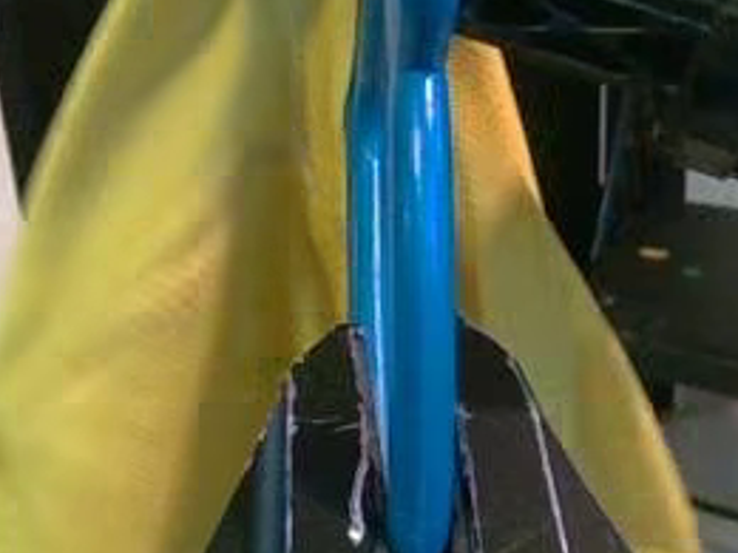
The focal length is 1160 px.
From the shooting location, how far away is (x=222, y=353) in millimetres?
166

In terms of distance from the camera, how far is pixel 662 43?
170 millimetres

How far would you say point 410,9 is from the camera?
0.270 feet

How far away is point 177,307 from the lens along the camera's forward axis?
16.5 centimetres

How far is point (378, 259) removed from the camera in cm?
8.4

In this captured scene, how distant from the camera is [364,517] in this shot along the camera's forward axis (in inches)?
2.99

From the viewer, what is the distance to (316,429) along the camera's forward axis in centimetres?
8.2

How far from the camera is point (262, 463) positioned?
0.08 meters

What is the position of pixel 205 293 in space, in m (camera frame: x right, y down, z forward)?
(-0.024, 0.002, 0.165)

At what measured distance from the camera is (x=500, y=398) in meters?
0.09

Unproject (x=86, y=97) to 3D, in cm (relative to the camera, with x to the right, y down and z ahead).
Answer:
(-4.4, -2.8, 17.2)

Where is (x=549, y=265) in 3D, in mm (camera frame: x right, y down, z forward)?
(26, -2, 171)
